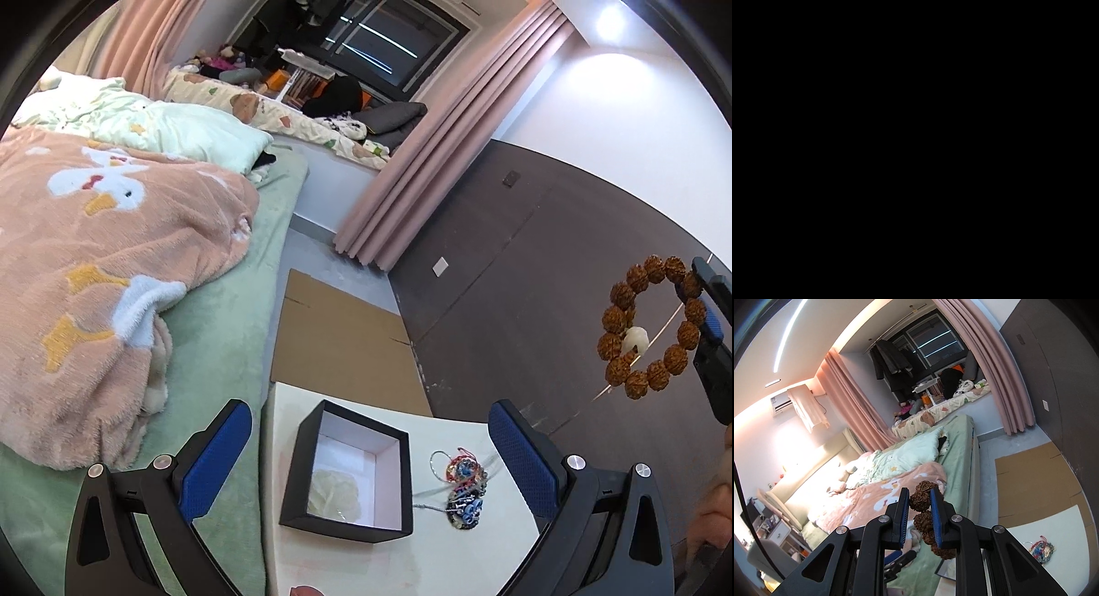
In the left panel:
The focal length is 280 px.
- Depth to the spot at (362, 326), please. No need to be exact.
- 53 inches.
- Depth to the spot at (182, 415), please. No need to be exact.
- 8 inches.
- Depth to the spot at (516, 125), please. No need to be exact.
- 50 inches.
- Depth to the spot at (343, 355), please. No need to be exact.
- 44 inches.
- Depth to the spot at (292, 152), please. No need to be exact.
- 50 inches.
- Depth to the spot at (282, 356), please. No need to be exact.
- 37 inches.
